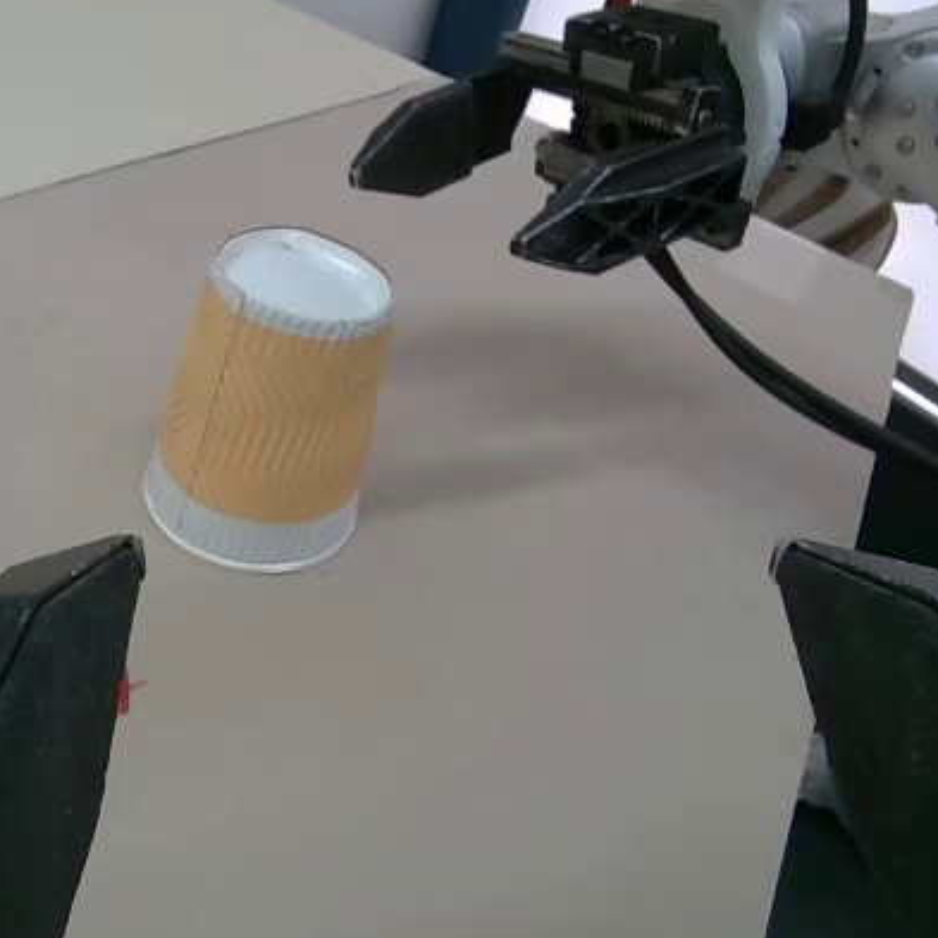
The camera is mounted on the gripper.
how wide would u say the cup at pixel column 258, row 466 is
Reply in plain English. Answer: The real width of the cup at pixel column 258, row 466 is roughly 6 centimeters.
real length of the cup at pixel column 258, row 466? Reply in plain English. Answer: End to end, the cup at pixel column 258, row 466 spans about 10 centimeters.
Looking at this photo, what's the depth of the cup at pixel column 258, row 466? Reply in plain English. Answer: The depth at the cup at pixel column 258, row 466 is 27 centimeters.
